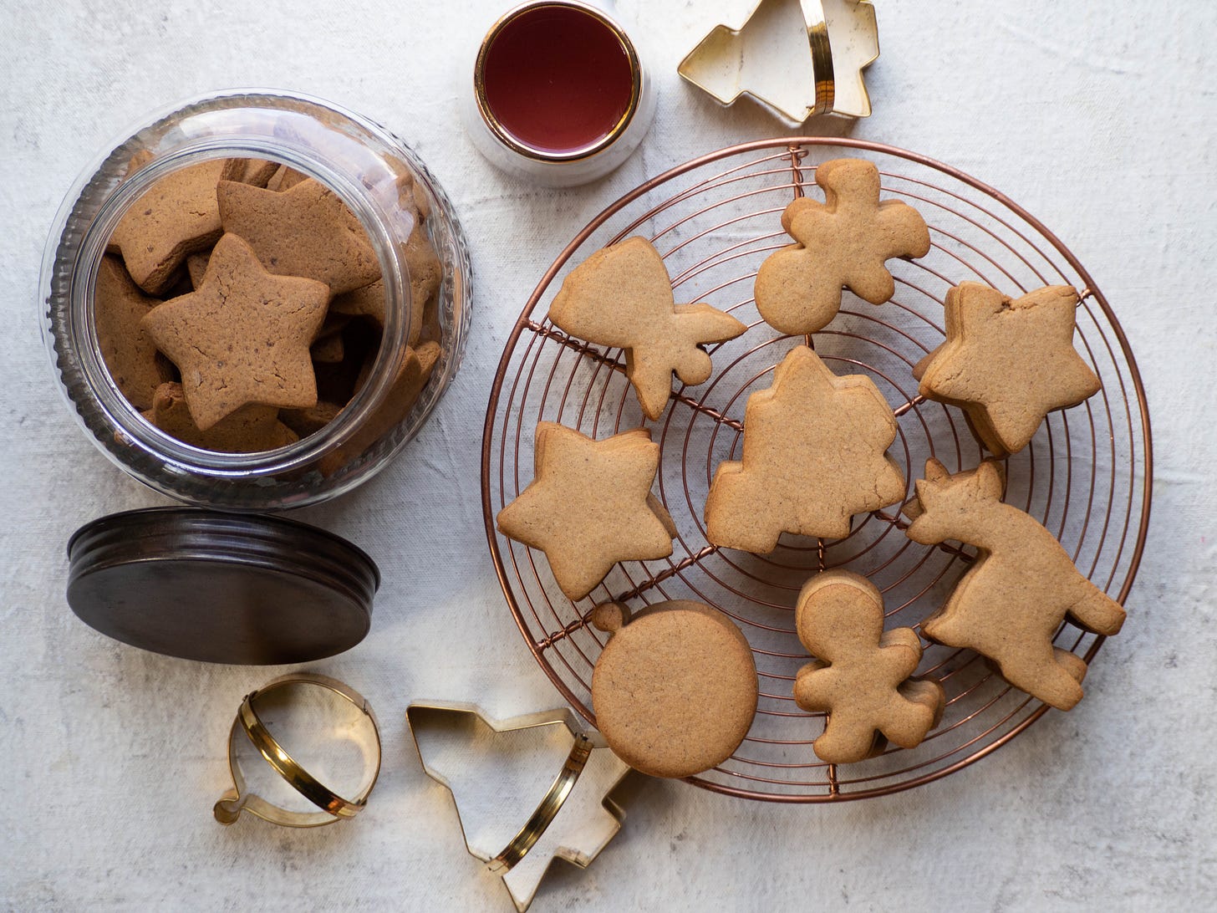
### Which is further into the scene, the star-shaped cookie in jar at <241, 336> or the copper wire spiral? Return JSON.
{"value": "copper wire spiral"}

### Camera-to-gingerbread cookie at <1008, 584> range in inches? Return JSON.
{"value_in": 21.8}

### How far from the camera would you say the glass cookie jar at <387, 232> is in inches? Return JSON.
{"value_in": 19.6}

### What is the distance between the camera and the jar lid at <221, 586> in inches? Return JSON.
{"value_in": 21.0}

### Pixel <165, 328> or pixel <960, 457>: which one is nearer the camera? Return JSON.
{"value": "pixel <165, 328>"}

